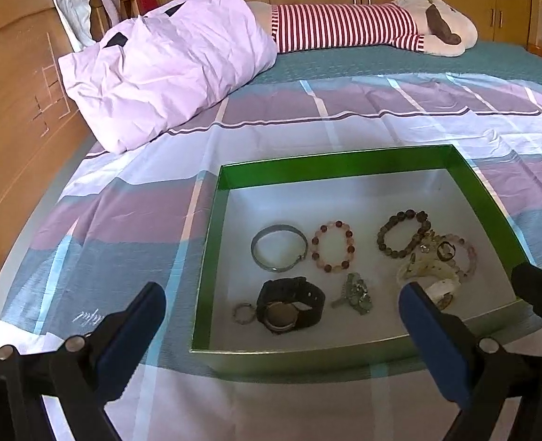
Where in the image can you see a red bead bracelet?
(333,245)

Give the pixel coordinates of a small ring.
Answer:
(242, 313)

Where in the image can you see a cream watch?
(429, 270)

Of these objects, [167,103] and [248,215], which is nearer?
[248,215]

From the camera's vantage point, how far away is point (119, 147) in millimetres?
505

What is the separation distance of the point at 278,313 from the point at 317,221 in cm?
12.4

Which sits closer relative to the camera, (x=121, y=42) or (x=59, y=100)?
(x=59, y=100)

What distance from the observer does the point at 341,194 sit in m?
0.343

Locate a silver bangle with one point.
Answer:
(280,247)

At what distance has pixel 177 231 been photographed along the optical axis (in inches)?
14.30

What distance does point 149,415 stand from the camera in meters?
0.207

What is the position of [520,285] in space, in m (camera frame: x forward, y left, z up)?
(0.101, -0.123, -0.035)

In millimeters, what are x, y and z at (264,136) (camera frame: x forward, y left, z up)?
(490, 12, 146)

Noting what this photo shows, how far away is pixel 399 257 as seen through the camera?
0.286 metres

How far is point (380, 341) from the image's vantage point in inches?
6.49

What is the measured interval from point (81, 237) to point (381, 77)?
0.722m

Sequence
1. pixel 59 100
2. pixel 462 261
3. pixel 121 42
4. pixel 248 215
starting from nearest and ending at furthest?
1. pixel 462 261
2. pixel 248 215
3. pixel 59 100
4. pixel 121 42

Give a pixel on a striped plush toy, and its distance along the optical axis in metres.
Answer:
[371,26], 0.792 metres

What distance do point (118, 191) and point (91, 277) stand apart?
0.548ft

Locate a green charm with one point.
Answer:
[354, 294]

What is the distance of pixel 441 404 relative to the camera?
0.177 metres

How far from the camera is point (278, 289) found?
0.716 ft

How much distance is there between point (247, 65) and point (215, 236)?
54.3 centimetres
